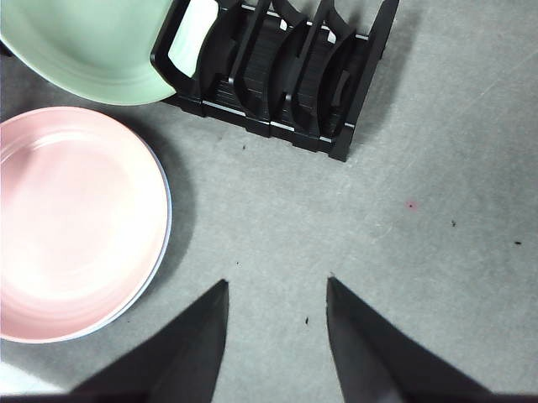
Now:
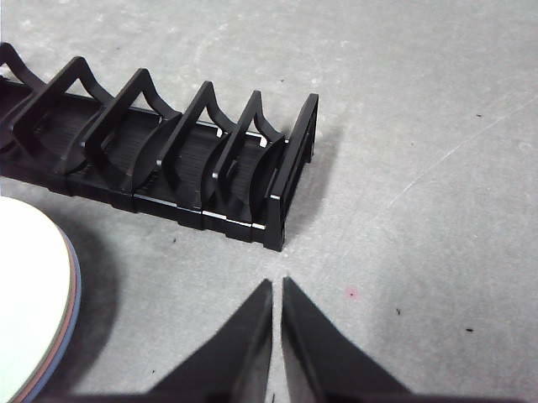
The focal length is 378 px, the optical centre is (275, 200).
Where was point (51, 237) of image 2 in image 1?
[136, 148]
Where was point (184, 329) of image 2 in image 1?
[259, 230]
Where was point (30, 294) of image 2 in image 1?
[126, 195]
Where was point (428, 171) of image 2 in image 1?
[511, 72]
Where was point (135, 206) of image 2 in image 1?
[204, 111]
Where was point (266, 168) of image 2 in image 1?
[334, 70]
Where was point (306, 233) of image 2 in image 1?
[371, 143]
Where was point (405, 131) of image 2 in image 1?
[494, 18]
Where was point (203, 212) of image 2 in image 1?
[271, 123]
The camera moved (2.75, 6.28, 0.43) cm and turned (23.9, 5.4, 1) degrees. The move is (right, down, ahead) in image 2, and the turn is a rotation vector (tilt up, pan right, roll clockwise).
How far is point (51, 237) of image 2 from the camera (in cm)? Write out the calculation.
Match in image 1: (136, 148)
Lens distortion: small
Without the rotation = (136, 148) rotated by (-23.9, -5.4, -1) degrees = (89, 313)
Disparity in y = 313 − 237 = 76 px
Pixels from centre = 313 − 200 = 113 px
Depth = (focal length × move down − pixels from centre × move ahead) / disparity = (378 × 6.28 − 113 × 0.43) / 76 = (2373.84 − 48.59) / 76 = 2325.25 / 76 = 30.6 cm
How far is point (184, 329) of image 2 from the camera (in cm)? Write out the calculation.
Match in image 1: (259, 230)
Lens distortion: small
Without the rotation = (259, 230) rotated by (-23.9, -5.4, -1) degrees = (220, 407)
Disparity in y = 407 − 329 = 78 px
Pixels from centre = 407 − 200 = 207 px
Depth = (focal length × move down − pixels from centre × move ahead) / disparity = (378 × 6.28 − 207 × 0.43) / 78 = (2373.84 − 89.01) / 78 = 2284.83 / 78 = 29.3 cm
